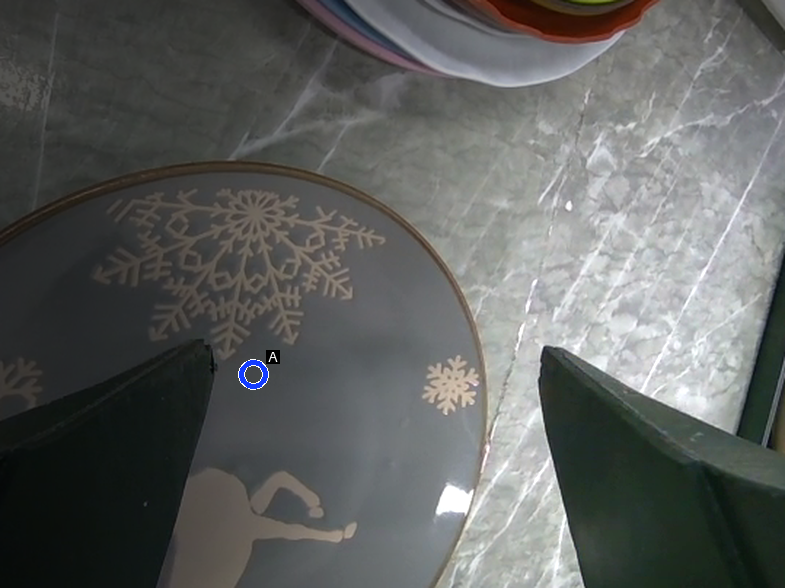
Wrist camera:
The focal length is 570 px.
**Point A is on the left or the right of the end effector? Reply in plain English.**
To grasp point A, the jaws have to slide left.

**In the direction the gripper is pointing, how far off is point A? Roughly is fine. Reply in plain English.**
The along-axis distance from the fingertips to point A works out to 2 centimeters.

